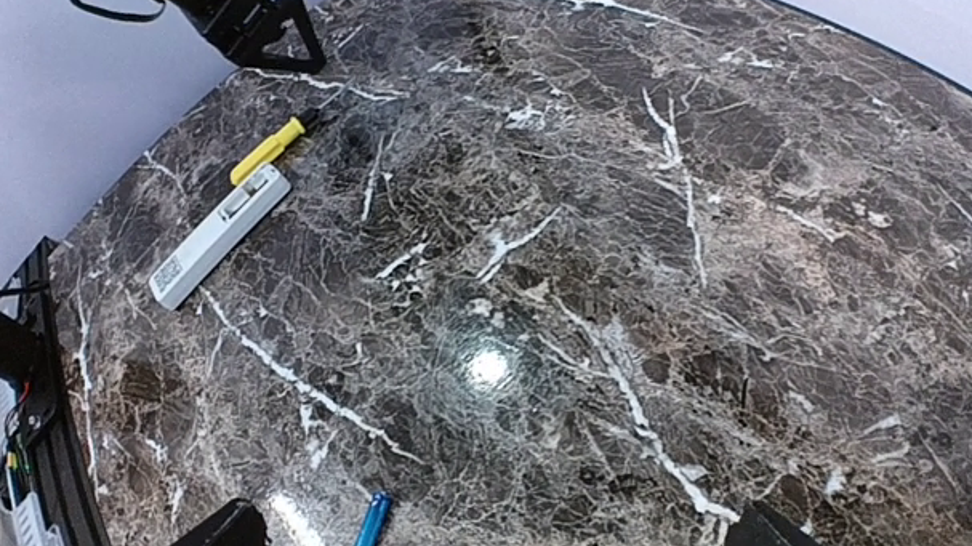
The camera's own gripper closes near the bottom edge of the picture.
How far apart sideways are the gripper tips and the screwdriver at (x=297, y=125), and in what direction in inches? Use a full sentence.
To be in line with the screwdriver at (x=297, y=125), the fingertips should slide 7.2 in to the left.
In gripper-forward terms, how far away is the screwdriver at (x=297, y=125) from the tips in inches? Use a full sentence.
Moving straight along its axis, the tool tip reaches the level of the screwdriver at (x=297, y=125) after 16.1 in.
